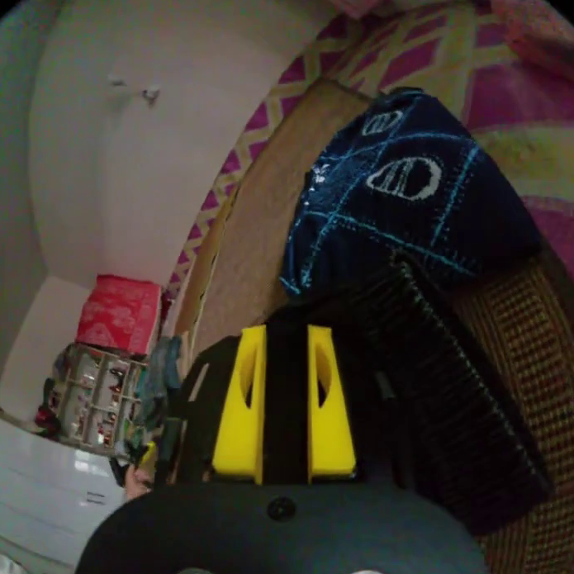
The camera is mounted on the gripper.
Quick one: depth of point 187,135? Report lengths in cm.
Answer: 204.9cm
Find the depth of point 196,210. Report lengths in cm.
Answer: 277.1cm
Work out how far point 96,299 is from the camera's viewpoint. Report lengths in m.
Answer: 3.268m
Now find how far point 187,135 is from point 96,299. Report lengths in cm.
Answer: 312.1cm
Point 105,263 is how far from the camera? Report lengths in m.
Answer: 3.287m
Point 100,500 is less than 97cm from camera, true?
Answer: no
